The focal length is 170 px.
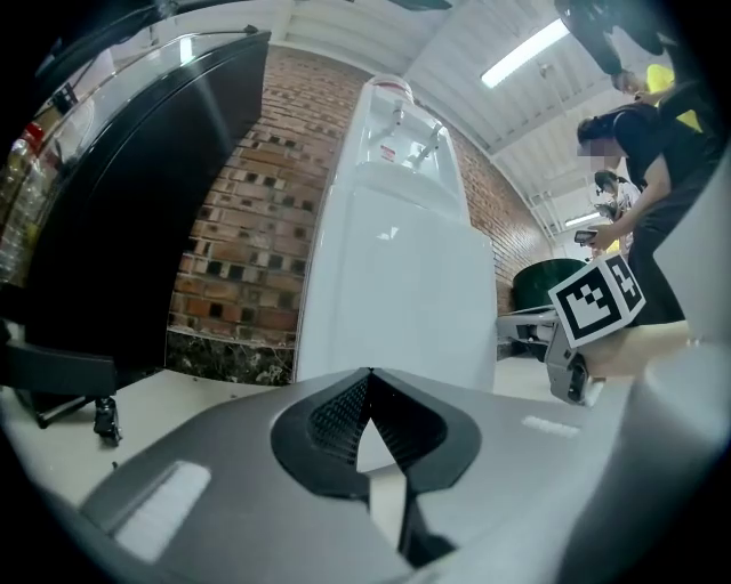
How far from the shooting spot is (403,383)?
0.088 metres

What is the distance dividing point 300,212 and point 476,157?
2.081m

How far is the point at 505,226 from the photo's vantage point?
140.2 centimetres

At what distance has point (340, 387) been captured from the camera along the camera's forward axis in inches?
3.29

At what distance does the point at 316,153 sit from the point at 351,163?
60.0cm

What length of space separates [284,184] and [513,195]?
2954mm

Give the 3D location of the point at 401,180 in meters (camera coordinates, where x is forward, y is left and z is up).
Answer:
(0.229, -0.052, 0.164)

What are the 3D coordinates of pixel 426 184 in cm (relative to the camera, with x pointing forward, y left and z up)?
(23.6, -9.4, 16.7)

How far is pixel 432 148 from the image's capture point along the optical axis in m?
0.324

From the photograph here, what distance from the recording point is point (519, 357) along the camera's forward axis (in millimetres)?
1071

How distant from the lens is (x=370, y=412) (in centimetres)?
10.1

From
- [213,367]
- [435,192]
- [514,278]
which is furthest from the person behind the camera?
[514,278]

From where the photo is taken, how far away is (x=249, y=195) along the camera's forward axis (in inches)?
19.00

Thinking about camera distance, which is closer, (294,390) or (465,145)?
(294,390)

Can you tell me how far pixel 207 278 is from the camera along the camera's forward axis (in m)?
0.404

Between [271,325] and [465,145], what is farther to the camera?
[465,145]

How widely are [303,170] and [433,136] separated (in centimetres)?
49.7

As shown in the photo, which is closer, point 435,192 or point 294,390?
point 294,390

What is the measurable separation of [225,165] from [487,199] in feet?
6.175

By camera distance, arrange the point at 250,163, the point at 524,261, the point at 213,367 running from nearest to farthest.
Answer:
the point at 213,367
the point at 250,163
the point at 524,261

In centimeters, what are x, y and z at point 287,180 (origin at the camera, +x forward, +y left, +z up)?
(54.7, 29.5, 41.2)

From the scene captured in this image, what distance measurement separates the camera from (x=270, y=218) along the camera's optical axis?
0.509 m

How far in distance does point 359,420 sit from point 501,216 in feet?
6.821
